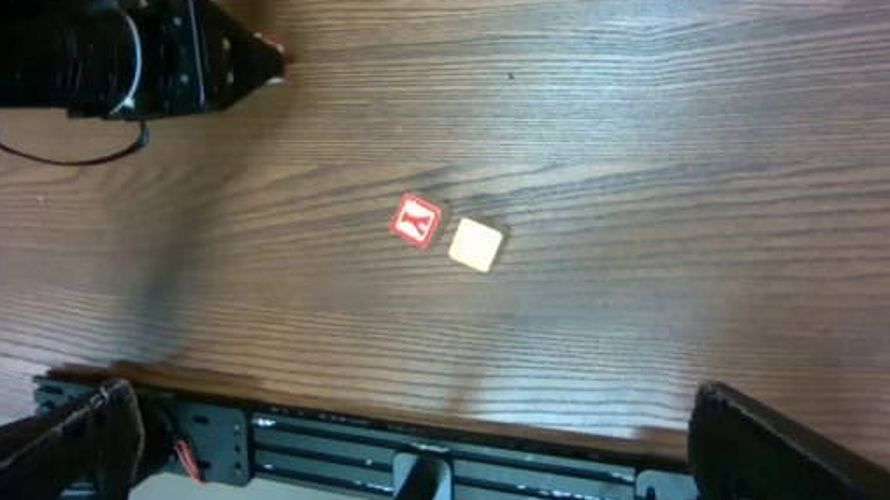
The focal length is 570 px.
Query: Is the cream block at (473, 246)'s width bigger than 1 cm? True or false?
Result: true
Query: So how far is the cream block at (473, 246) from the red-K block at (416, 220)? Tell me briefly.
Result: ~4.4 cm
